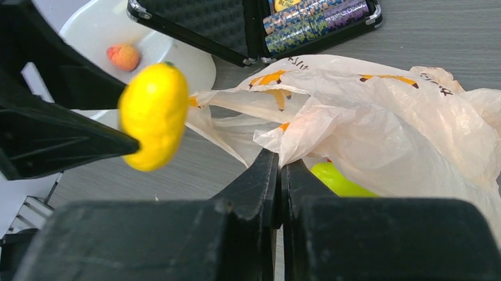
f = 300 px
From this photo, how wide is the long yellow fruit at <154, 104>? In inches, please.
2.1 in
How far into the scene is the long yellow fruit at <154, 104>, counting from the camera? In inches, please.
9.1 in
